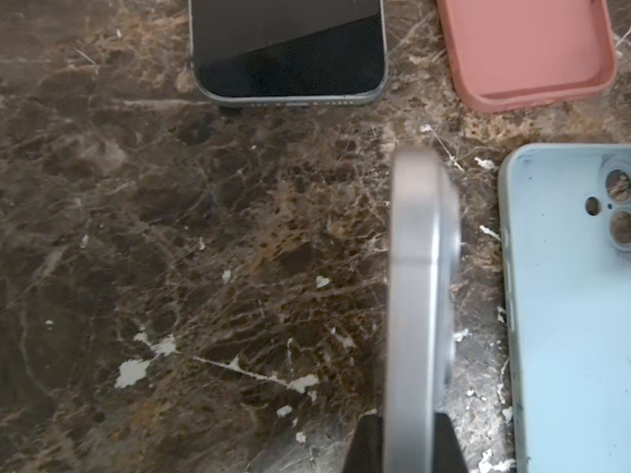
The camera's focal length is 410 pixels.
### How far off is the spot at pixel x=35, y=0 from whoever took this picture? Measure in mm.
164 mm.

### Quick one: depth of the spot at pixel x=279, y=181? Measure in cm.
16.0 cm.

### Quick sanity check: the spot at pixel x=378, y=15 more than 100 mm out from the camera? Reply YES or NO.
YES.

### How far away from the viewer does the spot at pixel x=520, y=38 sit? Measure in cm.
15.9 cm.

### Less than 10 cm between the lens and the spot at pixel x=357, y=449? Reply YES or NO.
YES.

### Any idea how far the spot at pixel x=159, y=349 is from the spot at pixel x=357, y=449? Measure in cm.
9.4 cm.

